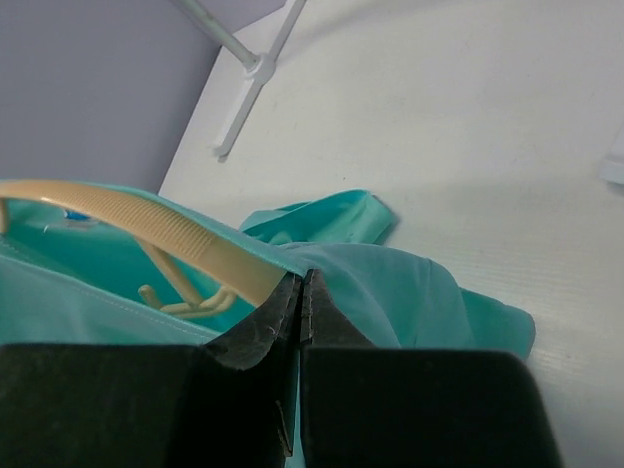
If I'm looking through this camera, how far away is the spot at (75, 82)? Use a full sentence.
Along the camera's viewing axis, the spot at (75, 82) is 74.1 cm out.
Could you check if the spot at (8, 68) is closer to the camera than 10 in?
No
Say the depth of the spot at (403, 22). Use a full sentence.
The range from the camera to the spot at (403, 22) is 52.9 cm.
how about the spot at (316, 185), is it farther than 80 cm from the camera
No
